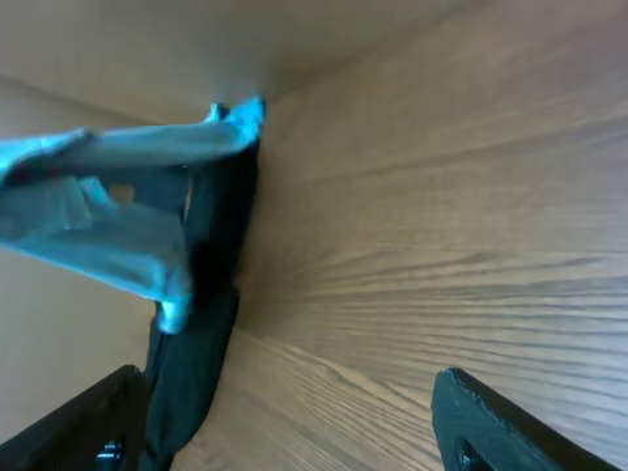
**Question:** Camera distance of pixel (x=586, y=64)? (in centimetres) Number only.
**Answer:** 32.2

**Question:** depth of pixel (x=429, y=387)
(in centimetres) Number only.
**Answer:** 34.8

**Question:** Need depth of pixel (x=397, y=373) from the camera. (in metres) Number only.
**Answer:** 0.375

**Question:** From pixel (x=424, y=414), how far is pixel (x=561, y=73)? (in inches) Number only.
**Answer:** 11.2

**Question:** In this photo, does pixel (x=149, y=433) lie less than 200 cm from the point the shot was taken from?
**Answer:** Yes

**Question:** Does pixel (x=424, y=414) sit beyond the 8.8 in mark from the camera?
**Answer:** Yes

